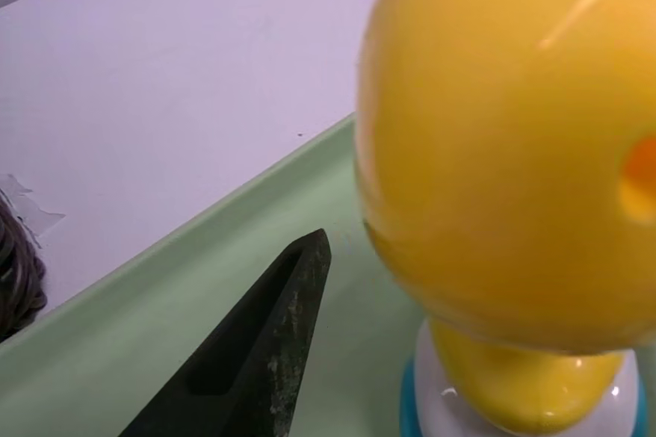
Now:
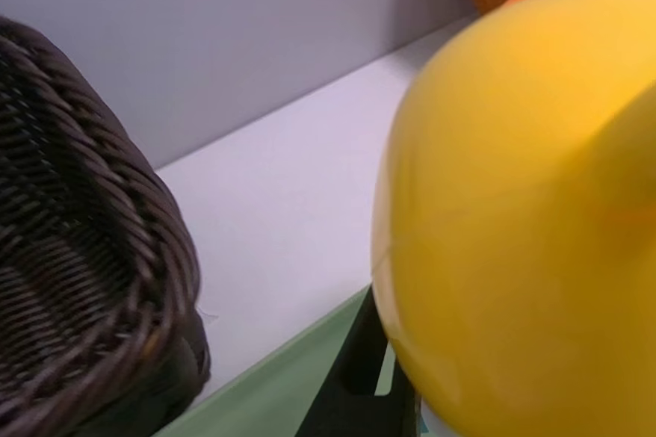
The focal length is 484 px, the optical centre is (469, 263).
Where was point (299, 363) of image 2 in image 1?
[177, 281]
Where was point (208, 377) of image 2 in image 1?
[40, 304]
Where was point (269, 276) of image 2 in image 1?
[143, 160]
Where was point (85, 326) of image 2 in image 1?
out of view
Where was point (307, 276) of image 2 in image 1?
[199, 158]
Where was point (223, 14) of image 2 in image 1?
out of view
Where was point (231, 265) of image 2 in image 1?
[88, 146]
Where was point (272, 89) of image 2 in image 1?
out of view
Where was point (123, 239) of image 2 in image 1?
out of view
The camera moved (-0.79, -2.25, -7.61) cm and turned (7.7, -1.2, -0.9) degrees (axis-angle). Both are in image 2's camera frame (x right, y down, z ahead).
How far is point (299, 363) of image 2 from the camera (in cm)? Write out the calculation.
In image 1: (177, 281)
Lens distortion: small
Corrected for the turn = (177, 281) rotated by (-7.7, 1.2, 0.9) degrees = (186, 342)
Shift in x = 186 − 299 = -113 px
Pixels from centre = 186 − 469 = -283 px
Depth = (focal length × move right − pixels from centre × move ahead) / shift = (484 × (-0.79) − (-283) × (-7.61)) / (-113) = (-382.36 − 2153.63) / (-113) = -2535.99 / (-113) = 22.4 cm
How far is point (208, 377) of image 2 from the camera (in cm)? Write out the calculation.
In image 1: (40, 304)
Lens distortion: too large to triangulate
Estimated depth ≈ 22.1 cm
